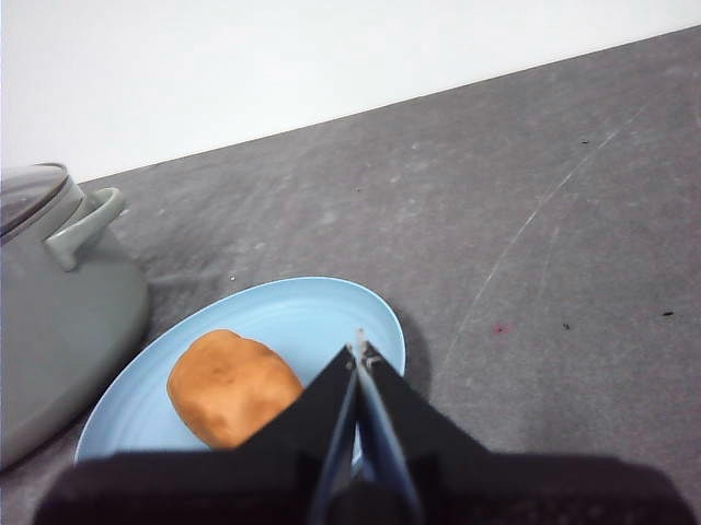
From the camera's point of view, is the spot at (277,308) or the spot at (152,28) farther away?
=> the spot at (152,28)
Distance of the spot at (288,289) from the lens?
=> 36.7 centimetres
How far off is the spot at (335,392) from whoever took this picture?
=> 9.9 centimetres
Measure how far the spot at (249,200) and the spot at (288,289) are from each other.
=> 26.2 centimetres
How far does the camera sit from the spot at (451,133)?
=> 57.7 centimetres
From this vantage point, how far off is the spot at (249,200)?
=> 59.8 centimetres
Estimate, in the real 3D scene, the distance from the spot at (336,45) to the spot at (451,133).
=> 25.9 centimetres
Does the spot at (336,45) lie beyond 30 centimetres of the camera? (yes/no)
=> yes
